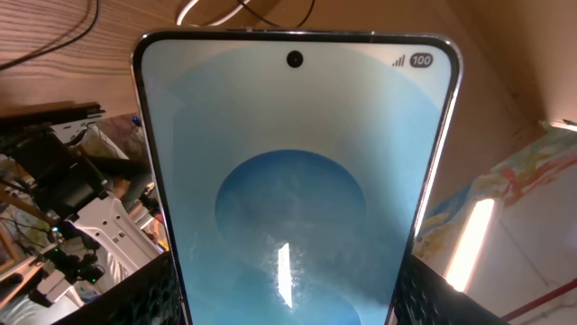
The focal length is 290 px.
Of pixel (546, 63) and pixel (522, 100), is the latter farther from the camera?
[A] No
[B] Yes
B
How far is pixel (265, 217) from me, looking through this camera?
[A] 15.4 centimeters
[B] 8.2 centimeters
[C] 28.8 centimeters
B
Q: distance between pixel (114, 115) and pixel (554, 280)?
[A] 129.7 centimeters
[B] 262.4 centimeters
B
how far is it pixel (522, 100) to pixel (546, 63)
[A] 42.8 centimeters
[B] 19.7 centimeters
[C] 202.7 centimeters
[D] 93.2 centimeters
B
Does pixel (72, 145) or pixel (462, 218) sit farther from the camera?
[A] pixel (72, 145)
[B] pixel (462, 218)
B
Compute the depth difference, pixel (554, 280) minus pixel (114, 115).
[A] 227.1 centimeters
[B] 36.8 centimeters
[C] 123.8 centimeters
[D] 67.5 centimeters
C
